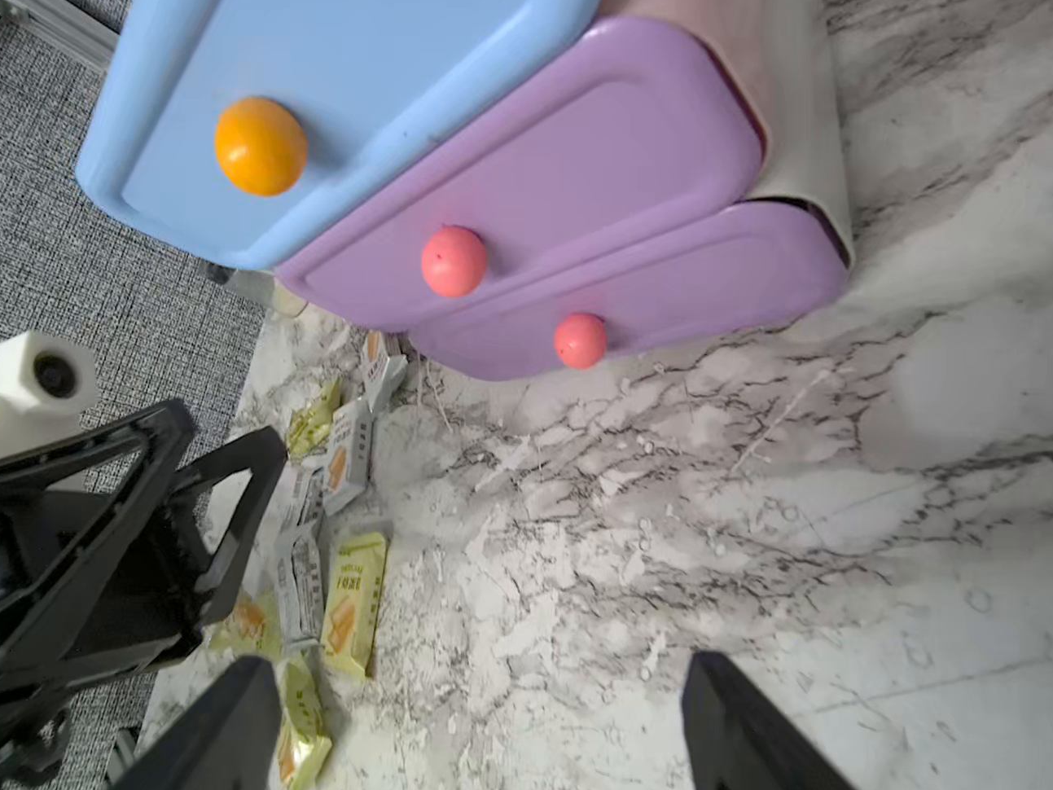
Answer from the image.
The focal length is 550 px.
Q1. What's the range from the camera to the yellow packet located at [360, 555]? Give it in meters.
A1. 0.381 meters.

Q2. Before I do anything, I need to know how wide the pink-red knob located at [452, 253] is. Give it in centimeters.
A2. 2.1 centimeters.

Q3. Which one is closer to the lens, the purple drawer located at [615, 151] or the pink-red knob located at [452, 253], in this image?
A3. The purple drawer.

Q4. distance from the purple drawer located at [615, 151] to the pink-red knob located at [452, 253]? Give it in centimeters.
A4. 5.7 centimeters.

